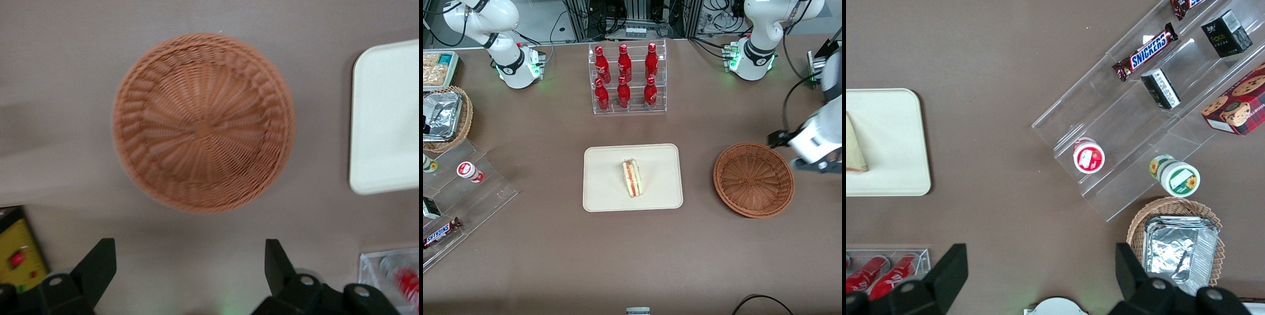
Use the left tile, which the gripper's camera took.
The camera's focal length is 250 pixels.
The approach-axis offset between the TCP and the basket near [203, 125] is twelve inches.
